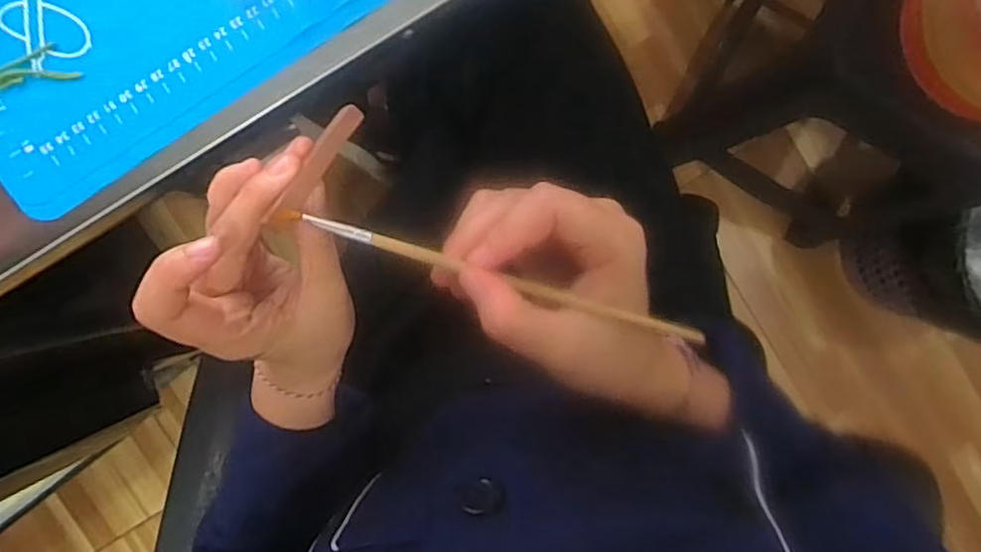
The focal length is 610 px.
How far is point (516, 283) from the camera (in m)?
0.227
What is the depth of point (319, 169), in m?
0.236
